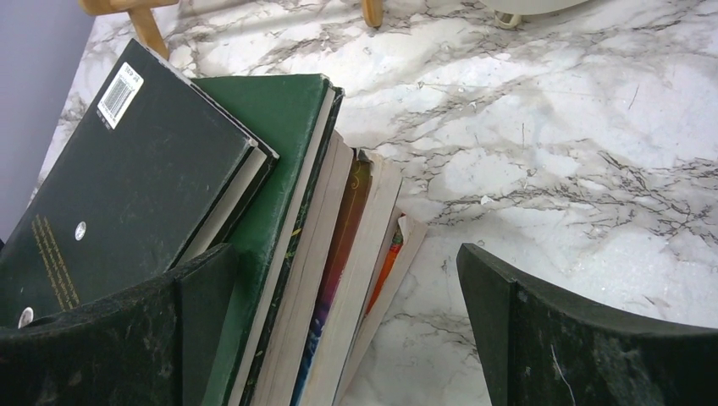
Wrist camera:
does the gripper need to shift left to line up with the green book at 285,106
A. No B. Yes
B. Yes
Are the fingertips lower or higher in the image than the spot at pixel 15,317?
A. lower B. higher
B. higher
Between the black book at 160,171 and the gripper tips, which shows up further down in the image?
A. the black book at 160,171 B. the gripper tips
B. the gripper tips
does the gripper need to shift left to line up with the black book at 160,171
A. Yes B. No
A. Yes
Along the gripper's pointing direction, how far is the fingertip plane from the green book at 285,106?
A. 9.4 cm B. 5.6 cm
B. 5.6 cm
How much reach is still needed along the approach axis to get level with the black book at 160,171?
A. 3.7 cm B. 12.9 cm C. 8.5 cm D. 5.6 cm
A. 3.7 cm
